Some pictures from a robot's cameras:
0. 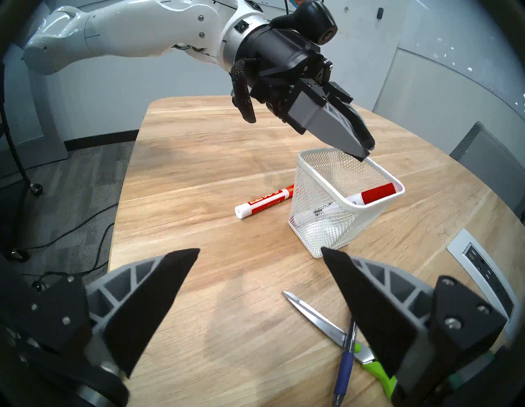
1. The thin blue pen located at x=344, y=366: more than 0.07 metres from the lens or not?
Yes.
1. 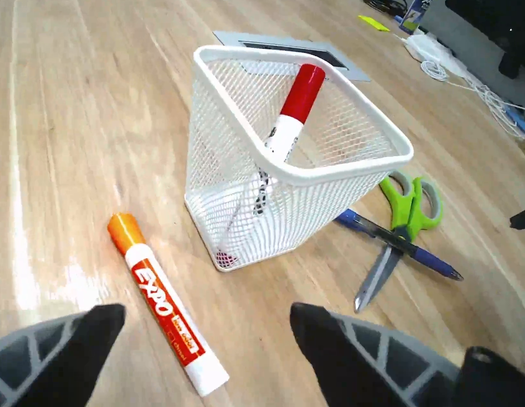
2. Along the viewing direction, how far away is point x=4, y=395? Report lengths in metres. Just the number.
0.05
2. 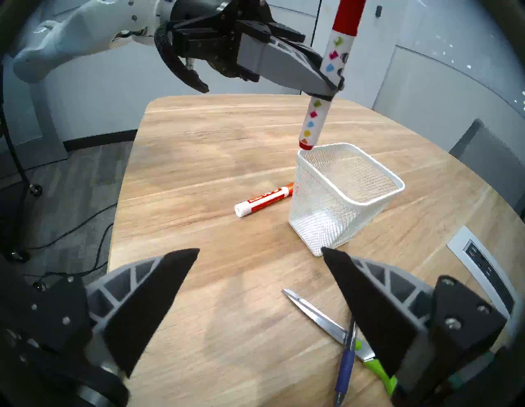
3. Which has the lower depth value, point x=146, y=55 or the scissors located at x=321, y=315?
scissors located at x=321, y=315
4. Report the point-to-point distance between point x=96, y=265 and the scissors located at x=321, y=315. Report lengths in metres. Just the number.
1.16
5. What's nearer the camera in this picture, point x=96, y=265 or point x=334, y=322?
point x=334, y=322
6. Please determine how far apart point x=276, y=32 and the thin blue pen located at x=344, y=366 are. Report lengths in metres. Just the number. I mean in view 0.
0.32
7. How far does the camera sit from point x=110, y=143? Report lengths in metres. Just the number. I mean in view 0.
1.71
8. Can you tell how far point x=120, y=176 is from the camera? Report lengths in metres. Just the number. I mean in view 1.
0.23
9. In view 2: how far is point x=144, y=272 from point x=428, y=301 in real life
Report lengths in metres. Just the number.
0.11
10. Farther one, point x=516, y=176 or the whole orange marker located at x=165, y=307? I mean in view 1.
point x=516, y=176
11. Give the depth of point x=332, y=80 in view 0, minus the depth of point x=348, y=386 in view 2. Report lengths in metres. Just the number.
1.88
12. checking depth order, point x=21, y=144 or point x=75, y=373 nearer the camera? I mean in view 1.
point x=75, y=373
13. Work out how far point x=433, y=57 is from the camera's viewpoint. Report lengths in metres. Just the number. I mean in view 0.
1.74
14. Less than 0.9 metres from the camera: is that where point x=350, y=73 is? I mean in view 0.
No.
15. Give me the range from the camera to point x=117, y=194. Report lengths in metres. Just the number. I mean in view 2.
1.27
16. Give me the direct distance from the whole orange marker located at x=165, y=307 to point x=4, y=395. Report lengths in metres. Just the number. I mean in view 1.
0.11
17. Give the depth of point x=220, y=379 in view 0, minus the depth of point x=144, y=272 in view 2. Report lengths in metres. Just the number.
0.07
